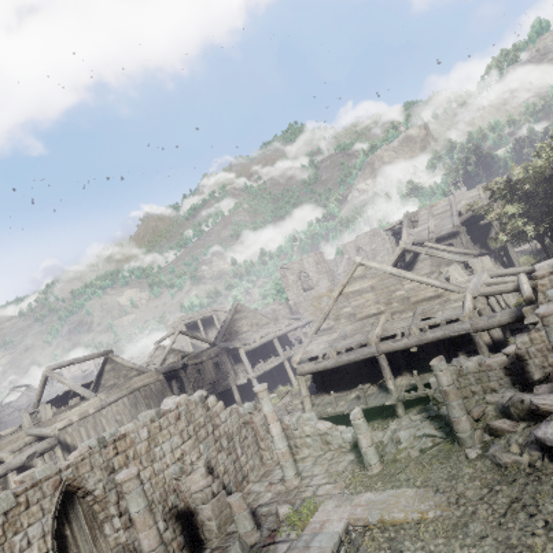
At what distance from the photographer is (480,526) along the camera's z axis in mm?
10515

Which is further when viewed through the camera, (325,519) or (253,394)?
(253,394)

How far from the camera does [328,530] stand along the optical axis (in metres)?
12.6

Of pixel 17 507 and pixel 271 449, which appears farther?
pixel 271 449

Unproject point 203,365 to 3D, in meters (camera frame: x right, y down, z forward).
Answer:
(-6.50, 7.98, 39.42)

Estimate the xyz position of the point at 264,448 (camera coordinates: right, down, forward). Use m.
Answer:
(-0.57, 7.89, 20.42)

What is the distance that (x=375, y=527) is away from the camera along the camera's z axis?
1251cm

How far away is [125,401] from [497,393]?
2247cm

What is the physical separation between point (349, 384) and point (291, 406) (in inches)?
147

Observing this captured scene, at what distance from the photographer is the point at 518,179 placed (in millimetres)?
28079

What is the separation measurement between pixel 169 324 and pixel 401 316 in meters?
45.3

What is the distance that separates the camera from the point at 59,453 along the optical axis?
73.8ft

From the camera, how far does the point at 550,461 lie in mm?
11104

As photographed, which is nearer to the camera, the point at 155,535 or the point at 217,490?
the point at 155,535

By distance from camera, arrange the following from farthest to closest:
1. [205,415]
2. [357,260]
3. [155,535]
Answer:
[357,260] → [205,415] → [155,535]

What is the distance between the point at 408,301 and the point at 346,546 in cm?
1206

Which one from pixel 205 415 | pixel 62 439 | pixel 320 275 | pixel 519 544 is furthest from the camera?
pixel 320 275

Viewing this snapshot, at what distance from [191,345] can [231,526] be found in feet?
153

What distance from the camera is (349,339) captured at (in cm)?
2179

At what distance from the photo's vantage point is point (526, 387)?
1534 cm

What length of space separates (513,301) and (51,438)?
27713 millimetres

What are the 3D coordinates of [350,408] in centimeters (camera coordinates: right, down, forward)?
(342, 611, 2054)

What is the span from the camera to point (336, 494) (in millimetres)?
15370
